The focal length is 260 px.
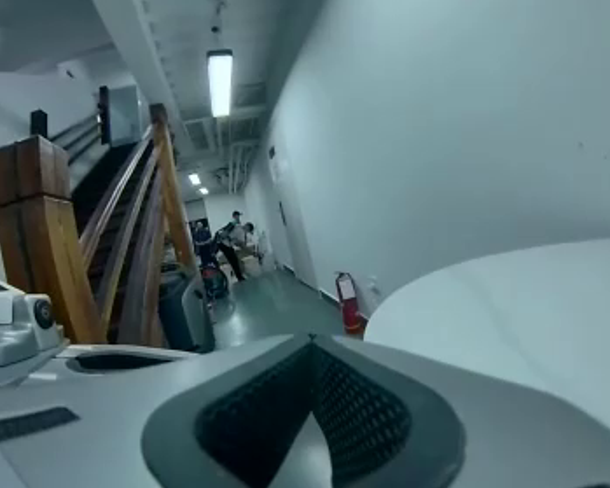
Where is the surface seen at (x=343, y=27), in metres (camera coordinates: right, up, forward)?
(0.198, 1.172, 1.138)

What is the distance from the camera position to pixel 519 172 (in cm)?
59.5

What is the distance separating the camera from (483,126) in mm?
659

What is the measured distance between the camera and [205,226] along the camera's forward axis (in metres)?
5.099

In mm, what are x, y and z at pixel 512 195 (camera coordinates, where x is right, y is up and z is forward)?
(617, 130, 642)

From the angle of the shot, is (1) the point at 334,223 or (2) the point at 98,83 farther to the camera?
(2) the point at 98,83

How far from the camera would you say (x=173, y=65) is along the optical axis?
80.96 inches

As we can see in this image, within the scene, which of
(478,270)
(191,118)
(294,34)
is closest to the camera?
(478,270)

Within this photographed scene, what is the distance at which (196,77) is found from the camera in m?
2.374

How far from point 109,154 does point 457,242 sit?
4.994 metres

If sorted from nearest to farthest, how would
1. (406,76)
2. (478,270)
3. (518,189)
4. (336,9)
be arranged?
1. (478,270)
2. (518,189)
3. (406,76)
4. (336,9)

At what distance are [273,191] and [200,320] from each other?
2.320 metres

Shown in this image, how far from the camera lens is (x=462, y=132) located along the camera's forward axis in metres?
0.743

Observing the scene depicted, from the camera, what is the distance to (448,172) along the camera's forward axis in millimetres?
862

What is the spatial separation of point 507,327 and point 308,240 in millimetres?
2519

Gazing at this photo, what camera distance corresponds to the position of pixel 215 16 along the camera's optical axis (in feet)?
5.152

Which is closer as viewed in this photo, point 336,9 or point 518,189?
point 518,189

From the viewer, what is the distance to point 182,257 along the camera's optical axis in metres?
2.504

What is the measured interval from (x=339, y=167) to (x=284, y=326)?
1563mm

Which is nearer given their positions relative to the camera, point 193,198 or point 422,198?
point 422,198

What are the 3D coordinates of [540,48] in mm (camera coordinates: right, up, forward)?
(584, 466, 397)

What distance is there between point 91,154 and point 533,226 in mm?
5035

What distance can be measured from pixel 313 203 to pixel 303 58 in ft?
4.016
